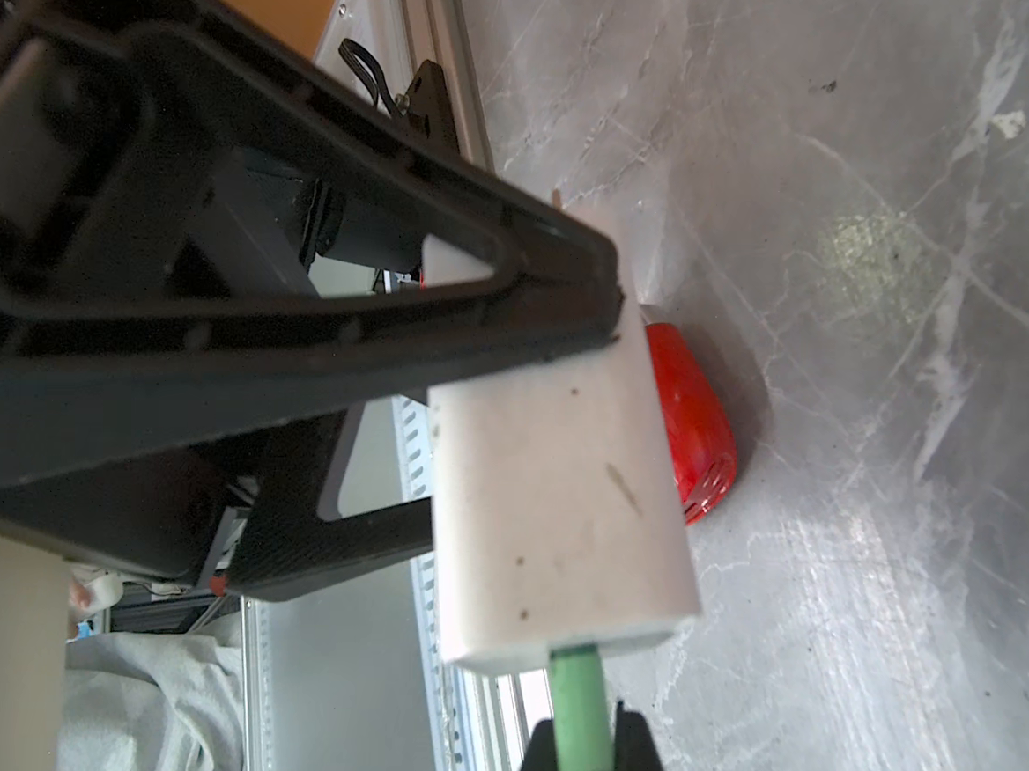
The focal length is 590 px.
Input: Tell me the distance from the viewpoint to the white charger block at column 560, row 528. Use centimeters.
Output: It's 6.8 cm away.
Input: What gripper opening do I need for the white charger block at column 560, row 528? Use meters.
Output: Around 0.029 m across.
